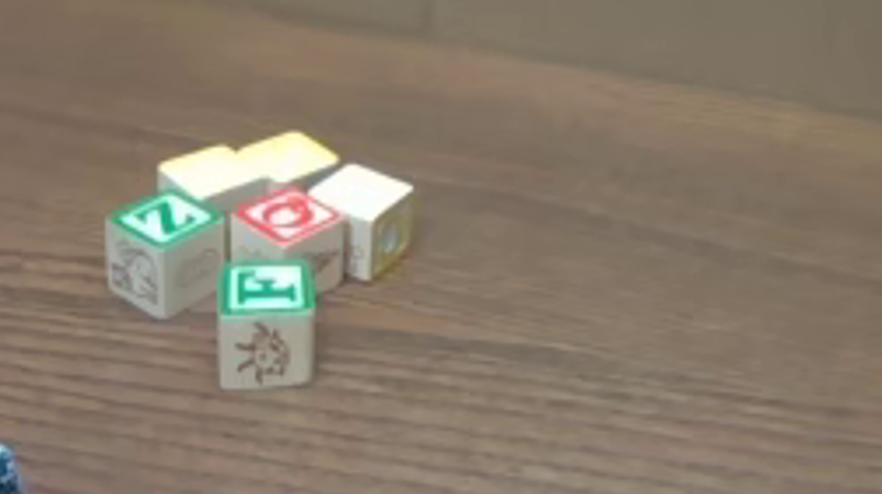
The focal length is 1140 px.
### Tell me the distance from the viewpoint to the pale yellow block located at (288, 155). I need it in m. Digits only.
0.462

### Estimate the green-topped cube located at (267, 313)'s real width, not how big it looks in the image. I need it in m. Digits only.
0.030

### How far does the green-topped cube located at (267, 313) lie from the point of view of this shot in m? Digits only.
0.370

